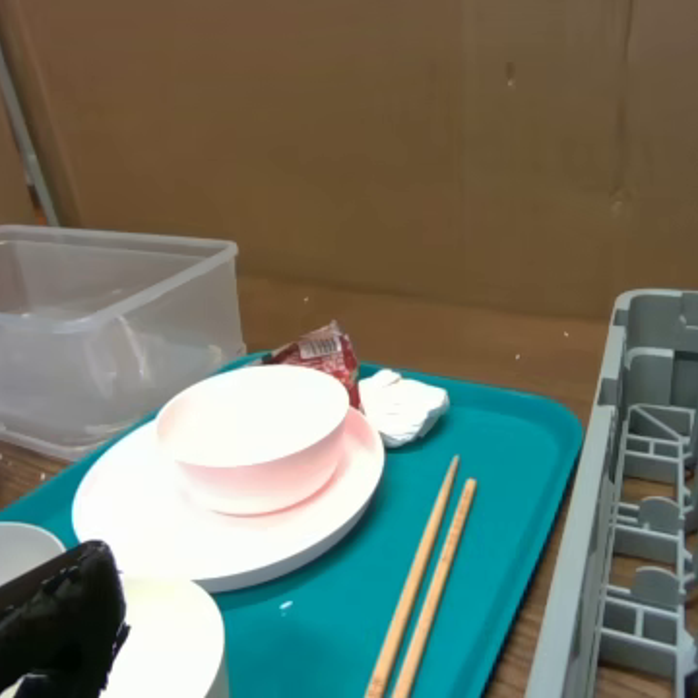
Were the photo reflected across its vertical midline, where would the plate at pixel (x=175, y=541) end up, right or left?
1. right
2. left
1
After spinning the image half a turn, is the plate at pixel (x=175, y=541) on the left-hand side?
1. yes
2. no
2
